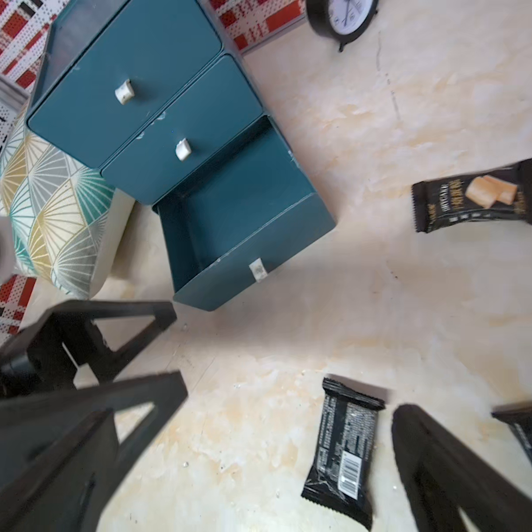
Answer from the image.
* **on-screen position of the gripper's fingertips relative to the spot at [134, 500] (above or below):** above
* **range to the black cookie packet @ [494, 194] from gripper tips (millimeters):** 259
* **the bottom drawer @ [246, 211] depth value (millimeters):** 395
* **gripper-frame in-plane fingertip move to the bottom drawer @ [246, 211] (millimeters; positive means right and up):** -8, -33
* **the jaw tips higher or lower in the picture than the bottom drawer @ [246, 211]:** lower
